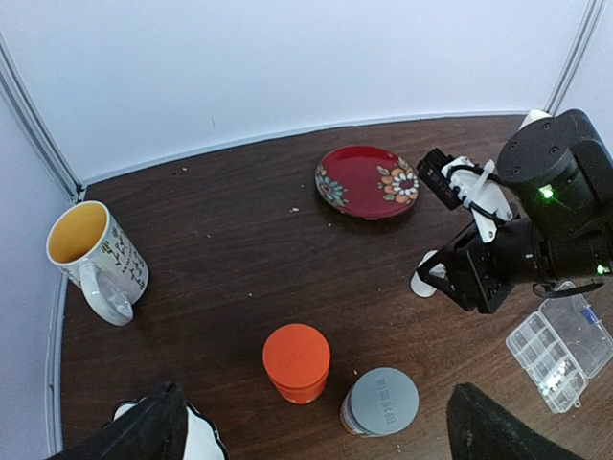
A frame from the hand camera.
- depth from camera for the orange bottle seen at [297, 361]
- about 23.0 centimeters
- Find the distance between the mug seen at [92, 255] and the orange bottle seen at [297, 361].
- about 22.8 centimeters
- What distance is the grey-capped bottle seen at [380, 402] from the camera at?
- about 21.0 centimeters
